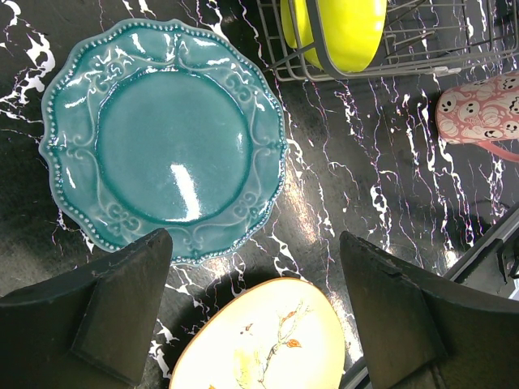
**Question:** If the lime-yellow bowl located at (352, 22) were dragged vertically to the bottom of the photo, would the bottom-right quarter contain it?
A: no
B: yes
**Answer:** B

**Question:** Which side of the lime-yellow bowl located at (352, 22) would you tap to send it toward the middle of the picture, left or right?
A: right
B: left
**Answer:** A

